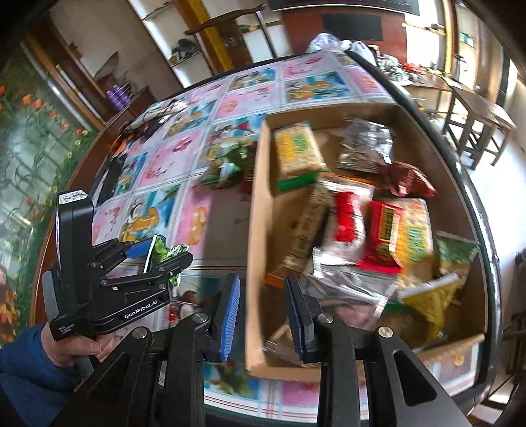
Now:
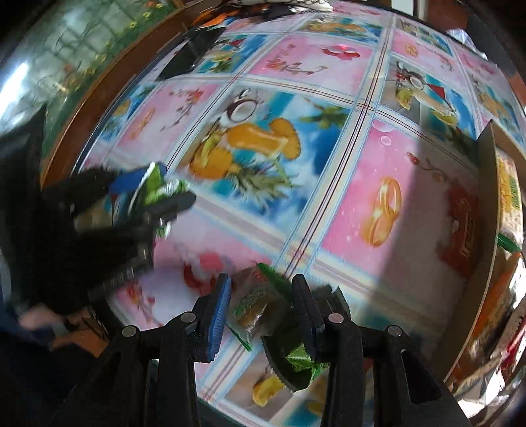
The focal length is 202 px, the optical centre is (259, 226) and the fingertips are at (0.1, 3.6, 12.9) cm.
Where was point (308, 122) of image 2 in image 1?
[162, 202]
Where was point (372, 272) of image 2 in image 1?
[197, 257]
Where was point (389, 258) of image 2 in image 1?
[204, 245]
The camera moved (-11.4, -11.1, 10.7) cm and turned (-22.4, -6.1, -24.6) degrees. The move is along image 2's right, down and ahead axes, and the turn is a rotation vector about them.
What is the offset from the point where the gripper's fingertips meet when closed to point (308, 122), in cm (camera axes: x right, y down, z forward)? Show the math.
In image 1: (162, 202)
Lens distortion: too large to triangulate
Depth ~ 15.4 cm
Right of the camera ~ 4.2 cm
Down from the camera ~ -9.0 cm
From the fingertips = (right, down, depth) - fingertips = (4.2, -9.0, 15.4) - (0.1, 3.6, 12.9) = (4.1, -12.6, 2.5) cm
Would closing now pinch that exact spot? no
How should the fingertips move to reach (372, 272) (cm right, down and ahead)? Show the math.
In image 1: (197, 257)
Lens distortion: too large to triangulate
Depth ~ 11.8 cm
Right of the camera ~ 7.6 cm
Down from the camera ~ 3.1 cm
From the fingertips = (right, down, depth) - fingertips = (7.6, 3.1, 11.8) - (0.1, 3.6, 12.9) = (7.5, -0.5, -1.1) cm
Would closing now pinch that exact spot? no
